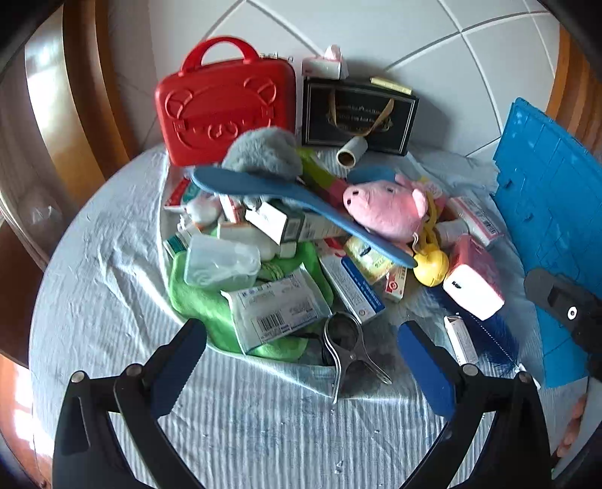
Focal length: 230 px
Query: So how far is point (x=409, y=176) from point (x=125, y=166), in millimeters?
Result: 807 millimeters
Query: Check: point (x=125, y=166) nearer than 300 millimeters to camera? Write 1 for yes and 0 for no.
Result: 0
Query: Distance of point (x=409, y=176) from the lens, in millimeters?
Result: 478 millimeters
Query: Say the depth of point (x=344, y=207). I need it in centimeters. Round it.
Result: 30 centimeters
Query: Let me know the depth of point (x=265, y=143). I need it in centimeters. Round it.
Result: 23 centimeters
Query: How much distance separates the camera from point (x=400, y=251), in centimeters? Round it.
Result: 26 centimeters
